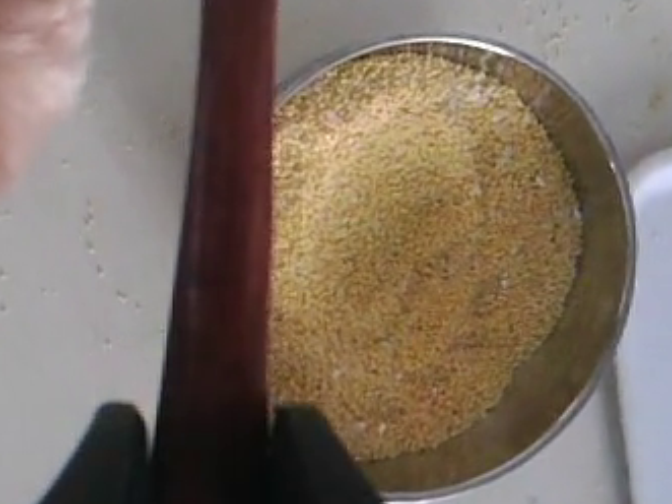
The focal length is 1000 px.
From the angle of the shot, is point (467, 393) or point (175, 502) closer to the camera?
point (175, 502)

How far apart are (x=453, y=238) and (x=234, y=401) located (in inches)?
9.21

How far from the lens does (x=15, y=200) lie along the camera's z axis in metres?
0.32

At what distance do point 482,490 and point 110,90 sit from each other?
0.21 meters

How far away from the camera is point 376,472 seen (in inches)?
12.46

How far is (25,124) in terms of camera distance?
0.448 ft

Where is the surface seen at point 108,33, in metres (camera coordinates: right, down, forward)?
(-0.074, -0.071, 0.317)

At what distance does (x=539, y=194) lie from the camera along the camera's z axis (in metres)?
0.33

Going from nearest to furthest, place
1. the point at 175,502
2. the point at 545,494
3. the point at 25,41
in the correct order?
the point at 175,502 → the point at 25,41 → the point at 545,494

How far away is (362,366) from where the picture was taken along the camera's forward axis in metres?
0.32

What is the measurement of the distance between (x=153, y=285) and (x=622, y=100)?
0.19 meters

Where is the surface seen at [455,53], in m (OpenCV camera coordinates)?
(0.035, -0.059, 0.303)

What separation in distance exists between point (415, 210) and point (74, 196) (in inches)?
4.40

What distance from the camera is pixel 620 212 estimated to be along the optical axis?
0.32 m

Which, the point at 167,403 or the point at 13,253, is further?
the point at 13,253

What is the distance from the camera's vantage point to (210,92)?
4.29 inches

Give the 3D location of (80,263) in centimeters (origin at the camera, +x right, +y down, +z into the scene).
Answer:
(-8.5, 0.4, 32.6)

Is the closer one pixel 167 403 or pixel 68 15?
pixel 167 403

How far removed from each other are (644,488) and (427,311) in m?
0.14

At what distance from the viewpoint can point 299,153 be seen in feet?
0.96

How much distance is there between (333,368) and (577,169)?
3.91 inches

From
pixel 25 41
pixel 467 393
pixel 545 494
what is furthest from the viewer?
pixel 545 494

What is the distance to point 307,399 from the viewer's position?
31.2 centimetres
